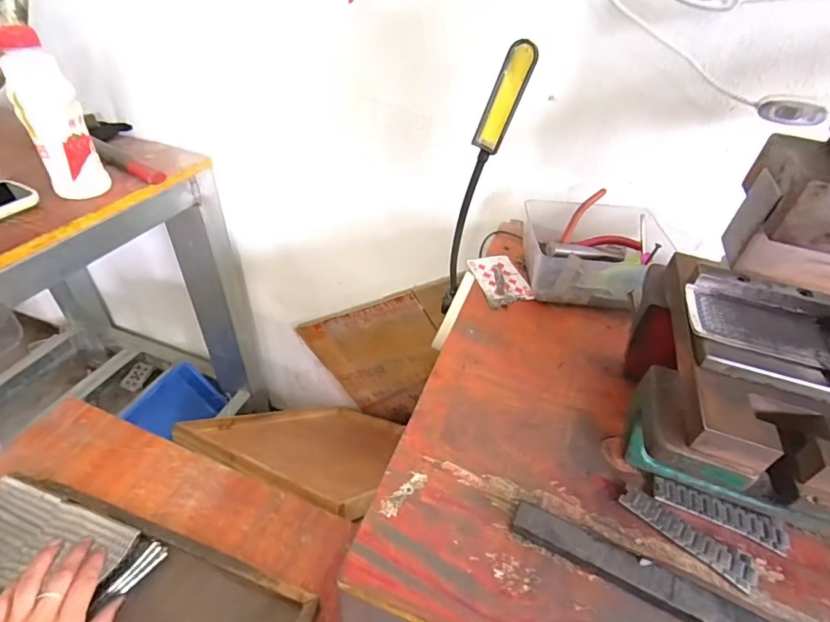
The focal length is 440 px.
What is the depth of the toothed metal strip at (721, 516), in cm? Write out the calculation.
Opposite edges: (652, 481), (789, 542)
Physical size ≈ 10.7 cm
Size in pixels = √((789 − 652)² + (542 − 481)²) = 150 px
Distance = focal length × physical size ÷ size in pixels = 440 × 10.7 ÷ 150 = 31.4 cm
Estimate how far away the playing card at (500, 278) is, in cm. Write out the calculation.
Opposite edges: (467, 261), (533, 299)
Physical size ≈ 9.1 cm
Size in pixels = √((533 − 467)² + (299 − 261)²) = 76 px
Distance = focal length × physical size ÷ size in pixels = 440 × 9.1 ÷ 76 = 52.7 cm
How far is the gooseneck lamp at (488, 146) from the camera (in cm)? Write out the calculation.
Opposite edges: (533, 44), (441, 309)
Physical size ≈ 27.0 cm
Size in pixels = √((533 − 441)² + (309 − 44)²) = 281 px
Distance = focal length × physical size ÷ size in pixels = 440 × 27.0 ÷ 281 = 42.3 cm
